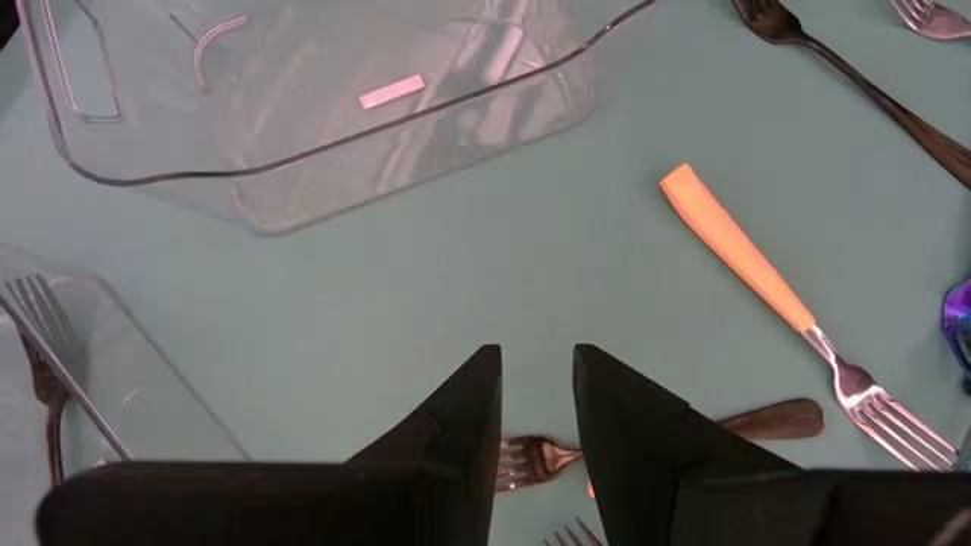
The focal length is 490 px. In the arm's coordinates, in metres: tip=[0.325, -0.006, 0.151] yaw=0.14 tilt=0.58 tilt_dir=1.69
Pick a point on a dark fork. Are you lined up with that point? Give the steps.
Dark fork: pixel (945, 149)
Where the gripper would land: (507, 381)
Offset right in the picture ~ 0.256 m
Offset up in the picture ~ 0.130 m
Picture right, in the arm's axes = (cos(yaw), sin(yaw)) = (cos(0.14), sin(0.14)) = (0.990, 0.140)
Picture up, in the arm's axes = (-sin(yaw), cos(yaw)) = (-0.140, 0.990)
Move = offset right * picture right + offset up * picture up = 0.256 * (0.990, 0.140) + 0.130 * (-0.140, 0.990) = (0.235, 0.165) m
Goal = tip + move = (0.325, -0.006) + (0.235, 0.165) = (0.560, 0.159) m
Length of the move = sqrt(0.235**2 + 0.165**2) = 0.287 m
Lined up (within 0.02 m)? 0.287 >= 0.02, so no
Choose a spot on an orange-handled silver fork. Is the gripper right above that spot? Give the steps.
Orange-handled silver fork: pixel (877, 414)
Where the gripper would land: (507, 381)
Offset right in the picture ~ 0.191 m
Offset up in the picture ~ -0.019 m
Picture right, in the arm's axes = (cos(yaw), sin(yaw)) = (cos(0.14), sin(0.14)) = (0.990, 0.140)
Picture up, in the arm's axes = (-sin(yaw), cos(yaw)) = (-0.140, 0.990)
Move = offset right * picture right + offset up * picture up = 0.191 * (0.990, 0.140) + (-0.019) * (-0.140, 0.990) = (0.192, 0.008) m
Goal = tip + move = (0.325, -0.006) + (0.192, 0.008) = (0.517, 0.002) m
Length of the move = sqrt(0.192**2 + 0.008**2) = 0.192 m
Lined up (within 0.02 m)? 0.192 >= 0.02, so no
